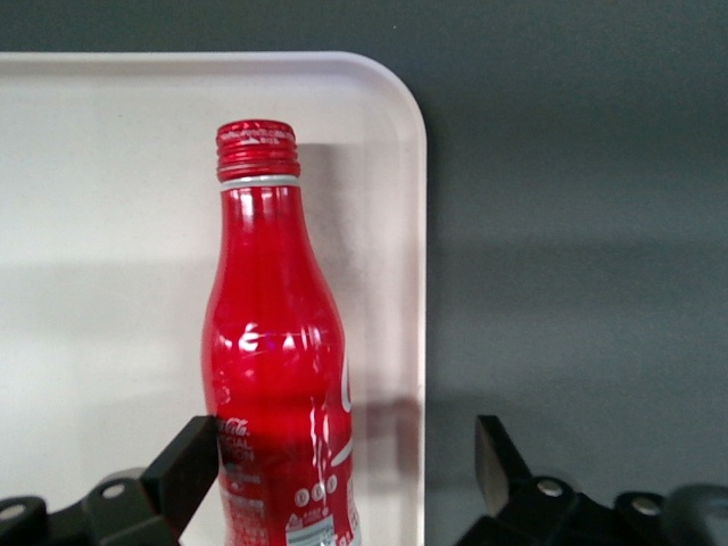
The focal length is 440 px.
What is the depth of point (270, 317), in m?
0.135
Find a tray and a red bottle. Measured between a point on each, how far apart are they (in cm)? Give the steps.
Tray: at (113, 171), depth ≈ 17.8 cm
Red bottle: at (276, 377), depth ≈ 13.4 cm
Difference in the image plane ≈ 10.7 cm
Depth difference = 17.8 − 13.4 = 4.4 cm
Distance = √(difference in the image plane² + depth difference²) = √(10.7² + 4.4²) = 11.6 cm
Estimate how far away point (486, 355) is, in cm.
19.5
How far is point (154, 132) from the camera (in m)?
0.177
